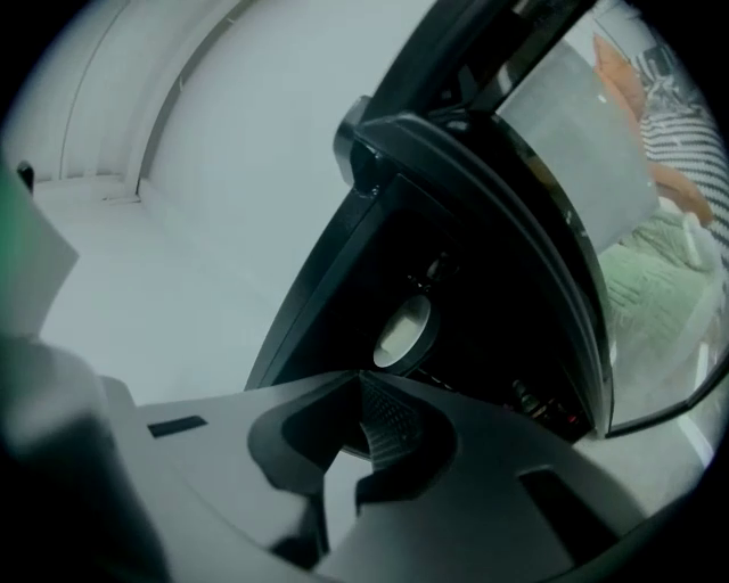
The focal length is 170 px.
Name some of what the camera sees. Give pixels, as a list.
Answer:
- open door (570, 172)

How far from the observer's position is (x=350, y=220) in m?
0.12

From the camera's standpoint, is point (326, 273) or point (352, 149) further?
point (326, 273)

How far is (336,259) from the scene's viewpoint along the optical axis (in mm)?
129

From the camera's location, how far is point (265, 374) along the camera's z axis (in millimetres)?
185

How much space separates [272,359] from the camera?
0.570ft

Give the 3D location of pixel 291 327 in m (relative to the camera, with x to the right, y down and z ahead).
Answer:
(-0.070, 0.036, 0.156)

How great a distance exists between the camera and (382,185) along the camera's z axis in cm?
10.7

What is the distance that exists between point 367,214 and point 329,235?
3.2 cm

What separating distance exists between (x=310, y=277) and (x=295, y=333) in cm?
6.1

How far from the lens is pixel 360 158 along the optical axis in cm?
9.4

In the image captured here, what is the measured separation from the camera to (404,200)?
0.11m

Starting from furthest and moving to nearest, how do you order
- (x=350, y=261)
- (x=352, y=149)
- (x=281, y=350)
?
(x=281, y=350) → (x=350, y=261) → (x=352, y=149)

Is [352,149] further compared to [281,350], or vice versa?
[281,350]

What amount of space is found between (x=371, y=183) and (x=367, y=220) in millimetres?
26

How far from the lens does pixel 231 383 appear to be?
470 millimetres

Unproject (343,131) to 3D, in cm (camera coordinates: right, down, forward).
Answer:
(-1.0, -8.0, 6.8)

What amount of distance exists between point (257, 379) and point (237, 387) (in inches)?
18.32
